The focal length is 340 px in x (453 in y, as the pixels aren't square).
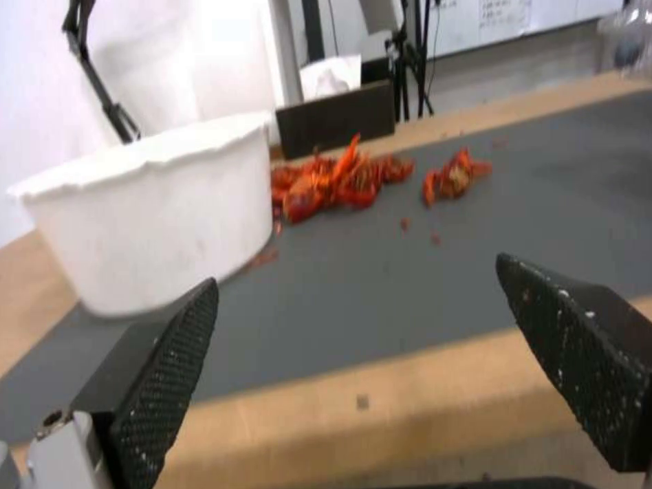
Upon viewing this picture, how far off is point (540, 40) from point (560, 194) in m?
3.104

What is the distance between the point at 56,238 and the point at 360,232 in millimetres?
244

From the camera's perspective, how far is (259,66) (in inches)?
27.37

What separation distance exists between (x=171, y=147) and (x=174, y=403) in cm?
37.7

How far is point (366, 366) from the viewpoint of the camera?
17.8 centimetres

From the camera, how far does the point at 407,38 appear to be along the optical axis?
1.975m

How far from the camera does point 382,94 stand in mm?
642

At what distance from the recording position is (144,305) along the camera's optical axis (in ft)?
0.876

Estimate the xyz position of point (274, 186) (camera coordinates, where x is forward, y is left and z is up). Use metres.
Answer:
(0.433, 0.066, 0.056)

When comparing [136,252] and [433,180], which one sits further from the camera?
[433,180]

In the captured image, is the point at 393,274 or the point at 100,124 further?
the point at 100,124

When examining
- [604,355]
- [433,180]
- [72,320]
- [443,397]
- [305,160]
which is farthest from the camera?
[305,160]

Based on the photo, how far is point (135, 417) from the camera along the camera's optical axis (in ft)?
0.238

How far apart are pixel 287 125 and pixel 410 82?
185.7 cm

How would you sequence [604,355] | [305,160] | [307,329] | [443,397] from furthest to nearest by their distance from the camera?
[305,160] > [307,329] > [443,397] > [604,355]

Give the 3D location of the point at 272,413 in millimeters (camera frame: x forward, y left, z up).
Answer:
(166, 27, -63)

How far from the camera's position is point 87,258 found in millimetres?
249

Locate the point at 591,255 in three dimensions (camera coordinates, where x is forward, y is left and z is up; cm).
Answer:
(21.4, -17.1, -0.5)

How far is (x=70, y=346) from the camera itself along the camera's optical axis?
0.255 m

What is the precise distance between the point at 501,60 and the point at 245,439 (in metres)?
3.194

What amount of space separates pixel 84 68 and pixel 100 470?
765 millimetres

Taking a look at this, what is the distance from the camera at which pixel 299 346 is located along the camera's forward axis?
0.202 metres

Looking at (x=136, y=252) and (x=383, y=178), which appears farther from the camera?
(x=383, y=178)
